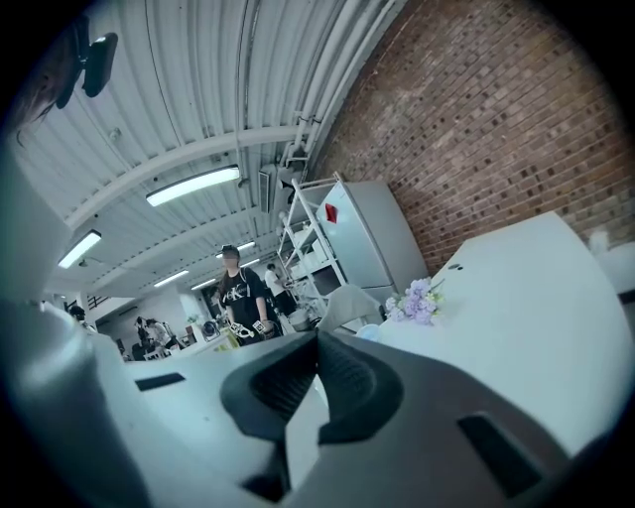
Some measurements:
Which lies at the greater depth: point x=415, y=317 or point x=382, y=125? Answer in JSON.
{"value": "point x=382, y=125"}
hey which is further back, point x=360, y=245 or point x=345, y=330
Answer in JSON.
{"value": "point x=345, y=330"}
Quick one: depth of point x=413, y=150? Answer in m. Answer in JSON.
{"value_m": 0.982}
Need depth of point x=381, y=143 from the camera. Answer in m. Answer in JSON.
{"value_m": 1.193}
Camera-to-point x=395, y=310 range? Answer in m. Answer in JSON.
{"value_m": 0.447}
